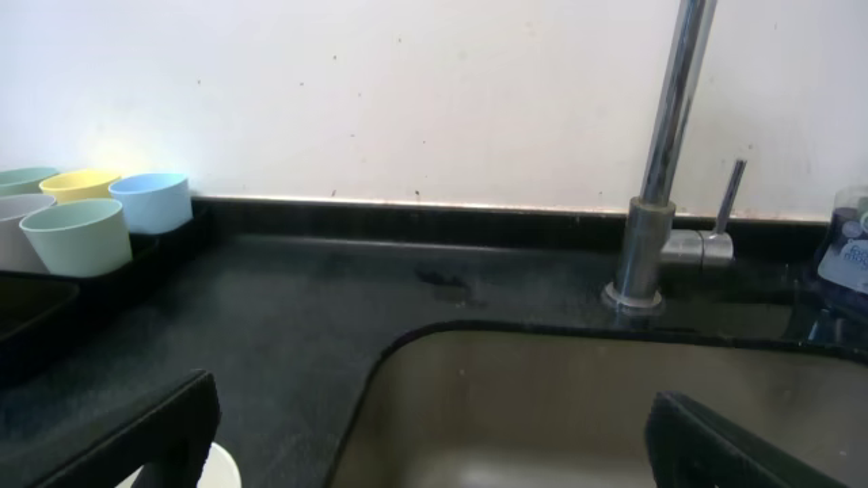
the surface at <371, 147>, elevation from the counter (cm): 11.1
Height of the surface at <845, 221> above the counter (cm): 7.3
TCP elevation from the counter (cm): 16.7
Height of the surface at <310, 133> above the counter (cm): 12.5
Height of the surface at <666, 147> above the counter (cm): 14.5
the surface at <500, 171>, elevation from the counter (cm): 8.8
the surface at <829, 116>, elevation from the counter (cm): 14.8
